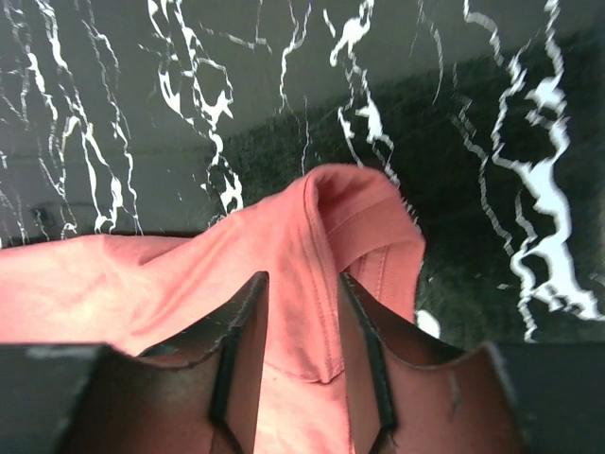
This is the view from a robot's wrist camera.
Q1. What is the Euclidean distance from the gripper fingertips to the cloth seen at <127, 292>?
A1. 0.176 metres

